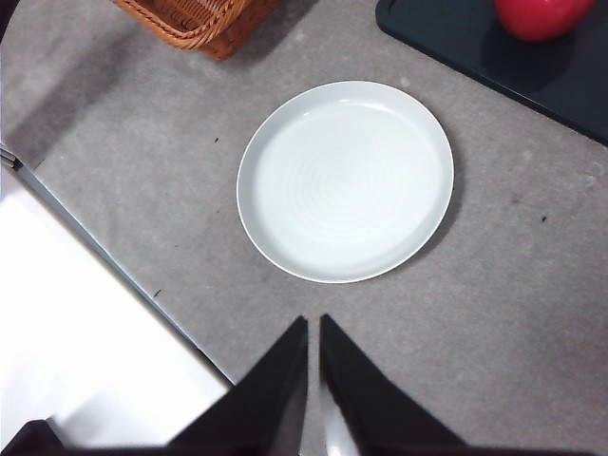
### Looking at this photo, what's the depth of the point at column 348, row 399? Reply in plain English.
The point at column 348, row 399 sits about 7.9 cm away.

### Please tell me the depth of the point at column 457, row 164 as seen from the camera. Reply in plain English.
I'd estimate 36.0 cm.

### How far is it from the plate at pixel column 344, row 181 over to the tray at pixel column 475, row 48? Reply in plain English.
It's about 16.8 cm.

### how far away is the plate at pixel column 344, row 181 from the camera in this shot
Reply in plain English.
I'd say 37.6 cm.

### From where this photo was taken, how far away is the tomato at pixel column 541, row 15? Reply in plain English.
The tomato at pixel column 541, row 15 sits about 32.9 cm away.

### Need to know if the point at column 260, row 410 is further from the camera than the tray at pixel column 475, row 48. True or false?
False

